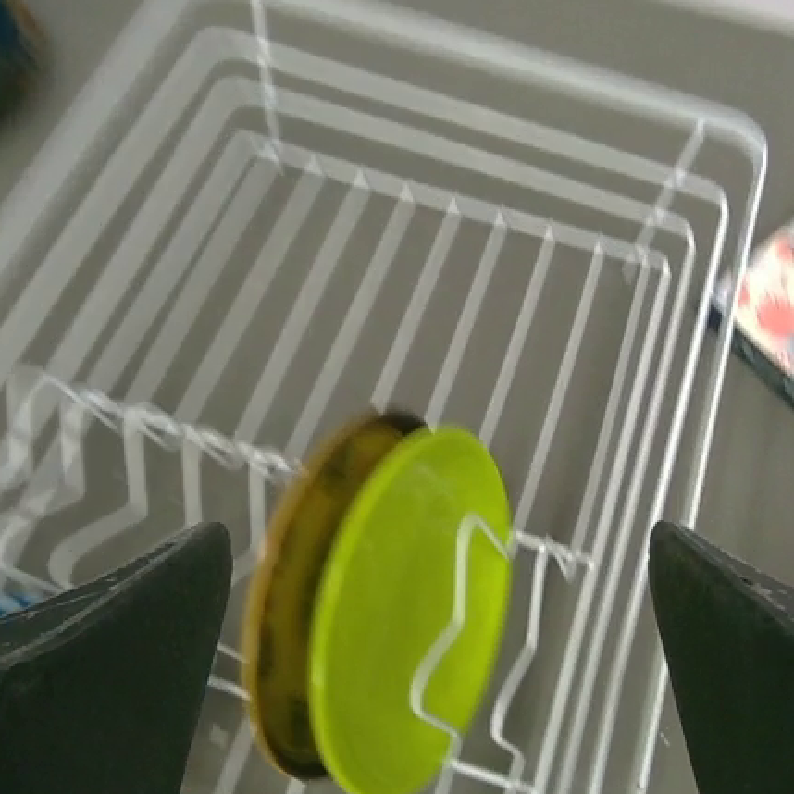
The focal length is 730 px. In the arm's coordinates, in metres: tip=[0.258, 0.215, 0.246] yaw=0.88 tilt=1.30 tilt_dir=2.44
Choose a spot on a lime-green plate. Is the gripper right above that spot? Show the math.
Lime-green plate: pixel (385, 595)
Where the gripper would land: (418, 650)
Error right in the picture ≈ -0.013 m
Error up in the picture ≈ 0.016 m
Picture right, in the arm's axes = (cos(yaw), sin(yaw)) = (cos(0.88), sin(0.88)) = (0.637, 0.771)
Picture up, in the arm's axes = (-sin(yaw), cos(yaw)) = (-0.771, 0.637)
Move = error right × picture right + error up × picture up = -0.013 × (0.637, 0.771) + 0.016 × (-0.771, 0.637) = (-0.021, 0.000) m
Target = tip + move = (0.258, 0.215) + (-0.021, 0.000) = (0.237, 0.215) m
Distance to move = √((-0.021)² + 0.000²) = 0.021 m
Lined up (within 0.02 m)? 0.021 ≥ 0.02, so no
